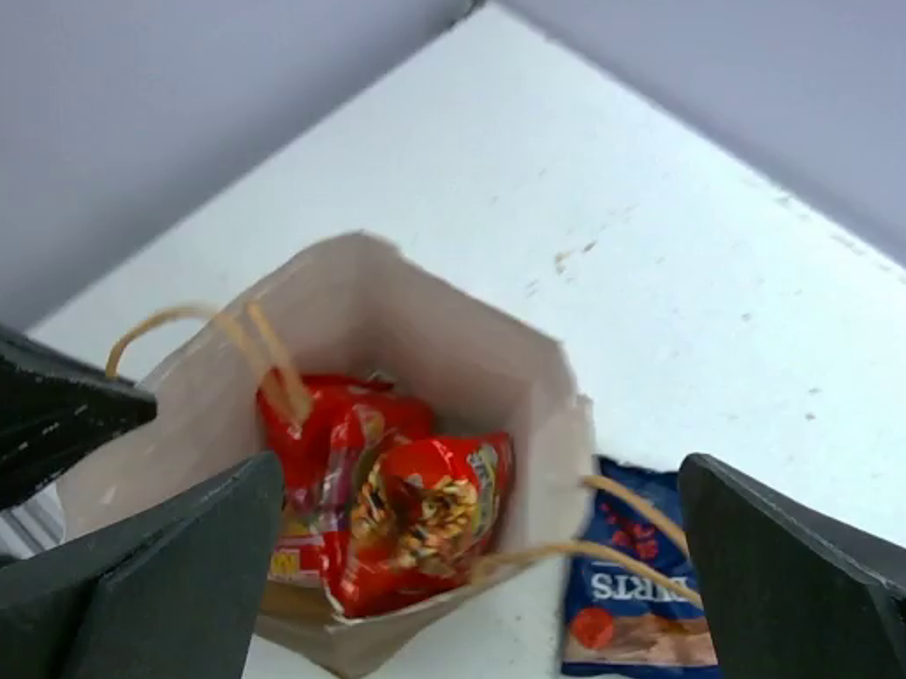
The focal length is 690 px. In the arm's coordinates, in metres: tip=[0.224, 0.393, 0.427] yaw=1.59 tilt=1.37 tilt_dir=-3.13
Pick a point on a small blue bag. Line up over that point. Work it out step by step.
Small blue bag: at (635, 584)
Spot straight below the gripper: (470, 676)
Offset right in the picture ≈ 0.121 m
Offset up in the picture ≈ 0.060 m
Picture right, in the arm's axes = (cos(yaw), sin(yaw)) = (cos(1.59), sin(1.59)) = (-0.019, 1.000)
Picture up, in the arm's axes = (-sin(yaw), cos(yaw)) = (-1.000, -0.019)
Move = offset right × picture right + offset up × picture up = 0.121 × (-0.019, 1.000) + 0.060 × (-1.000, -0.019) = (-0.062, 0.120) m
New position = tip + move = (0.224, 0.393) + (-0.062, 0.120) = (0.162, 0.513) m
Length of the move = √((-0.062)² + 0.120²) = 0.135 m
Lined up already (within 0.02 m)? 0.135 ≥ 0.02, so no
